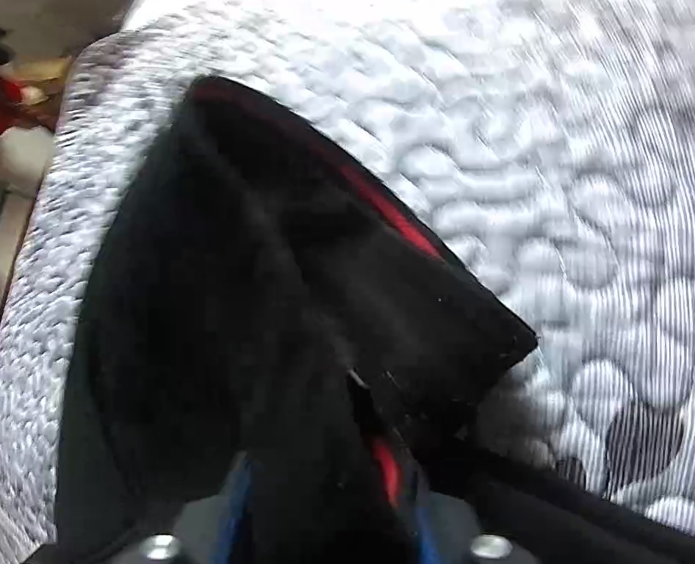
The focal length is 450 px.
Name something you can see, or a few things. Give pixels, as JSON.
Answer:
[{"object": "pants", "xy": [293, 283]}]

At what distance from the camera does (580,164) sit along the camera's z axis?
0.486 ft

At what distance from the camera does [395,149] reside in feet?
0.65

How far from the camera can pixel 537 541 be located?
104 mm

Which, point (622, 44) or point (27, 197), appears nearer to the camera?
point (622, 44)

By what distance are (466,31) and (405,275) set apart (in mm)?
151

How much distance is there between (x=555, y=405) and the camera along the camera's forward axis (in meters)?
0.13

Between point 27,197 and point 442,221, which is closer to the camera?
point 442,221

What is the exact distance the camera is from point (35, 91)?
1.56m

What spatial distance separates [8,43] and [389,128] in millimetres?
1961

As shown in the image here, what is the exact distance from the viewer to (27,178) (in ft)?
5.46

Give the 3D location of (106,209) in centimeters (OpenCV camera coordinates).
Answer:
(-20.9, -7.0, 35.3)

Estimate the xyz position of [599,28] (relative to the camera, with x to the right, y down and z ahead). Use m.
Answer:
(0.115, -0.122, 0.160)

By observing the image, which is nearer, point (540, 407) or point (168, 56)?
point (540, 407)

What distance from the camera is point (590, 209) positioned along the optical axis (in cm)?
14.1

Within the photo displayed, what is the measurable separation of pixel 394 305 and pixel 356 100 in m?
0.14

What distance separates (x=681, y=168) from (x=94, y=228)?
1.343ft

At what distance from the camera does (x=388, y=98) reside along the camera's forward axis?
214 mm
